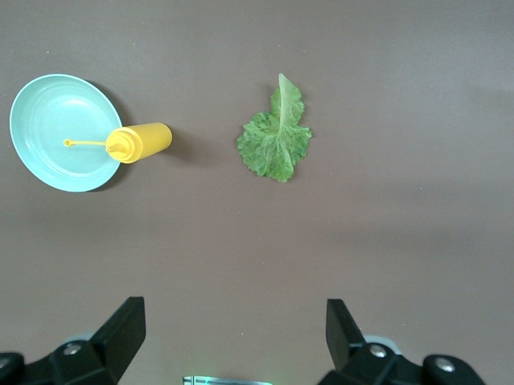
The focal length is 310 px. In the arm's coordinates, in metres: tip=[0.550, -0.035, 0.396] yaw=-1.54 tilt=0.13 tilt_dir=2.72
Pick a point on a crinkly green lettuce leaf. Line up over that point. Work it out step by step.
Crinkly green lettuce leaf: pixel (276, 141)
Where the gripper would land: (263, 175)
Gap right in the picture ≈ 0.023 m
Gap up in the picture ≈ 0.060 m
Picture right, in the arm's axes = (cos(yaw), sin(yaw)) = (cos(-1.54), sin(-1.54)) = (0.031, -1.000)
Picture up, in the arm's axes = (-sin(yaw), cos(yaw)) = (1.000, 0.031)
Move = gap right · picture right + gap up · picture up = 0.023 · (0.031, -1.000) + 0.060 · (1.000, 0.031) = (0.061, -0.021) m
New position = tip + move = (0.550, -0.035) + (0.061, -0.021) = (0.611, -0.056) m
Length of the move = √(0.061² + (-0.021)²) = 0.065 m
Already lined up (within 0.02 m)? 0.065 ≥ 0.02, so no
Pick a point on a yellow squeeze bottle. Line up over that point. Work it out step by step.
Yellow squeeze bottle: pixel (140, 143)
Where the gripper would land: (263, 175)
Gap right in the picture ≈ -0.160 m
Gap up in the picture ≈ 0.068 m
Picture right, in the arm's axes = (cos(yaw), sin(yaw)) = (cos(-1.54), sin(-1.54)) = (0.031, -1.000)
Picture up, in the arm's axes = (-sin(yaw), cos(yaw)) = (1.000, 0.031)
Move = gap right · picture right + gap up · picture up = -0.160 · (0.031, -1.000) + 0.068 · (1.000, 0.031) = (0.063, 0.162) m
New position = tip + move = (0.550, -0.035) + (0.063, 0.162) = (0.613, 0.127) m
Length of the move = √(0.063² + 0.162²) = 0.174 m
Already lined up (within 0.02 m)? 0.174 ≥ 0.02, so no
